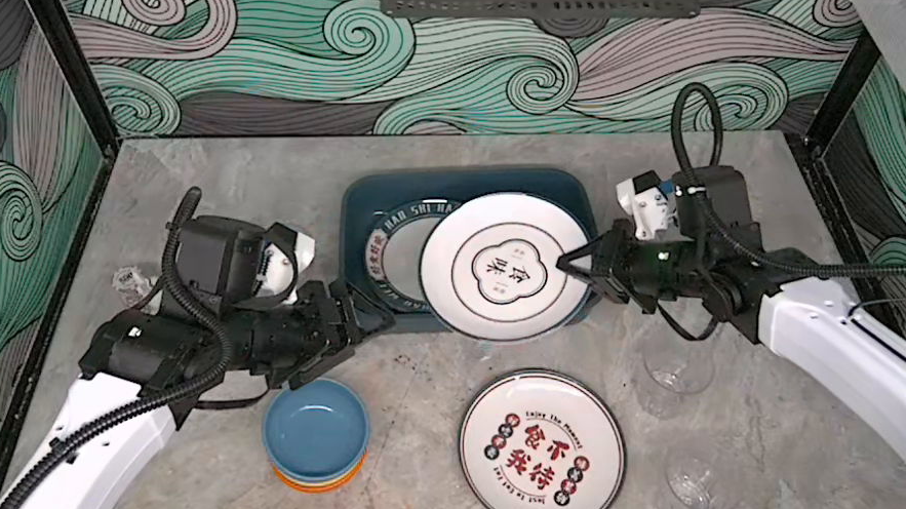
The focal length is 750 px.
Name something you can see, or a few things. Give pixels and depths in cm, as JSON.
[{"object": "orange shallow bowl", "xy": [315, 487], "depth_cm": 81.1}, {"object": "clear plastic cup", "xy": [698, 483], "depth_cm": 87.3}]
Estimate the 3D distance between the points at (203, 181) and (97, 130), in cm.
20.6
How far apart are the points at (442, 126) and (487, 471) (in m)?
0.605
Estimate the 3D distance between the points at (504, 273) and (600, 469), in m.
0.260
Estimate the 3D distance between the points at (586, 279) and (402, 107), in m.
0.552
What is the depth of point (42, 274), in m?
1.085
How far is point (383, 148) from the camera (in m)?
1.245
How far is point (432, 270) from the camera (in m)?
0.861
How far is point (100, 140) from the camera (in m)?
1.254
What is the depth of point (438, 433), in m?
0.916
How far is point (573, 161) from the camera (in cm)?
122.6
